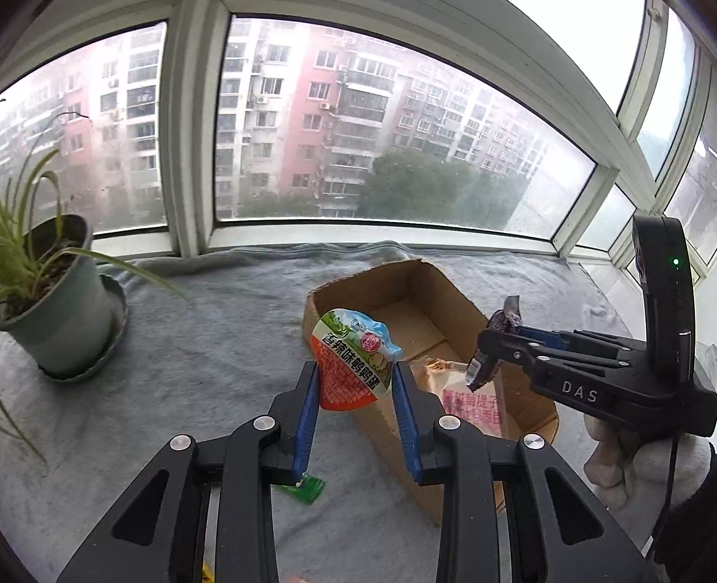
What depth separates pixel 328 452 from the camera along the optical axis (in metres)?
0.218

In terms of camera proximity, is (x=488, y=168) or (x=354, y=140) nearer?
(x=354, y=140)

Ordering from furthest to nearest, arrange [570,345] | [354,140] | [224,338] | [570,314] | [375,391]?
[570,314] > [354,140] > [224,338] > [570,345] > [375,391]

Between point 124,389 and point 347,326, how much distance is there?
246 mm

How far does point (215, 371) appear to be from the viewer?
0.241 metres

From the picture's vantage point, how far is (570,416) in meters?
0.298

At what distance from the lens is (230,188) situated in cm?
33.1

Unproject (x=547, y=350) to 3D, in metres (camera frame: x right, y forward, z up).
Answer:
(0.110, 0.136, -0.034)

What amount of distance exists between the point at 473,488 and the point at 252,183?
1.258 ft

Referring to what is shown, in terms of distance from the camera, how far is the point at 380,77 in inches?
11.02

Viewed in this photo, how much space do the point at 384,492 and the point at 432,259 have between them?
14.38 inches

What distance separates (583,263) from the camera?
737mm

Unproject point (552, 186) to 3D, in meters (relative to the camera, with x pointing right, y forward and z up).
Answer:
(0.460, 0.521, 0.250)

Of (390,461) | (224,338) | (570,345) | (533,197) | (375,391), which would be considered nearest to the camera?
(375,391)

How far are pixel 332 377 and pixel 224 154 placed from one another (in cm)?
31.2

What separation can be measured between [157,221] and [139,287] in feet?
0.333

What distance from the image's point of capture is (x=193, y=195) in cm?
27.5

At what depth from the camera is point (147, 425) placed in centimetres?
18.0

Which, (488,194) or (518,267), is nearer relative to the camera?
(488,194)

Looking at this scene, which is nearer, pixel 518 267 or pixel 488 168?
pixel 488 168

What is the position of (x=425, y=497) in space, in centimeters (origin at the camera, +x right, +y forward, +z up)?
(5.5, 18.0, -16.6)

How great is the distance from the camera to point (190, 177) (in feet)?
0.833

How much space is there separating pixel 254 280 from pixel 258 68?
0.259 meters
